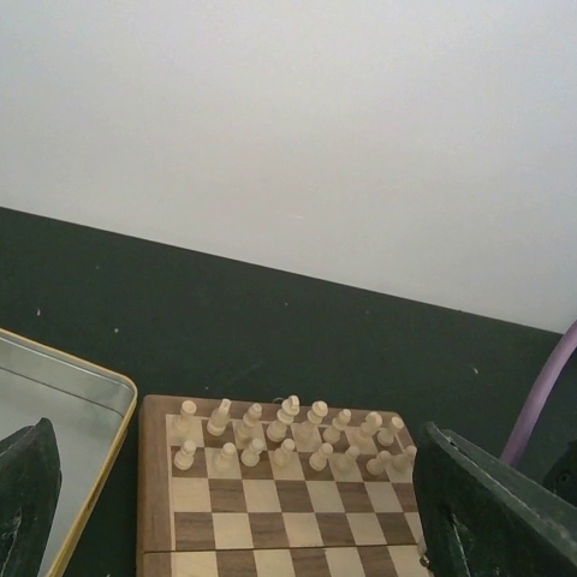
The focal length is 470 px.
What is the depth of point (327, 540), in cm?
38.6
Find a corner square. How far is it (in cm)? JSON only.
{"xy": [190, 495], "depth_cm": 37.9}
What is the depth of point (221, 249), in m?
0.732
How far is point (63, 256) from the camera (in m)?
0.601
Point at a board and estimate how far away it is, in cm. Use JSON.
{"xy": [265, 519], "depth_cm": 38.3}
